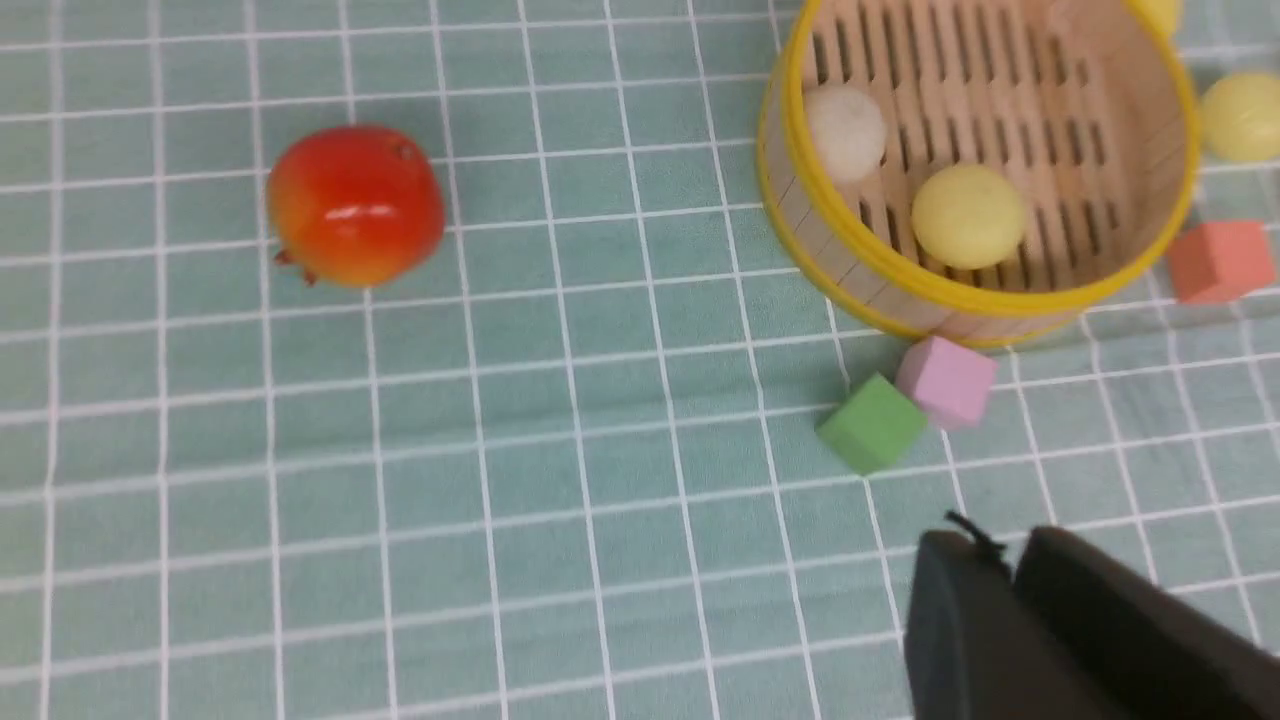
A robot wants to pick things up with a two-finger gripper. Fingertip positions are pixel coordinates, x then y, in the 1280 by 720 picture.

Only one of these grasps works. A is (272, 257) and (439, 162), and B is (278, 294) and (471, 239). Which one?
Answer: A

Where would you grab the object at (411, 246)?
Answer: [[260, 235], [453, 187]]

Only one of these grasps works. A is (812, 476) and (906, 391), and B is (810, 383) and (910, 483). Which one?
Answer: B

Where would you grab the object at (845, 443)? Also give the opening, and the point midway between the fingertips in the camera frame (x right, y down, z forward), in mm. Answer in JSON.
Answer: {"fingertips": [[818, 391], [904, 470]], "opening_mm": 60, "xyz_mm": [111, 31, 469]}

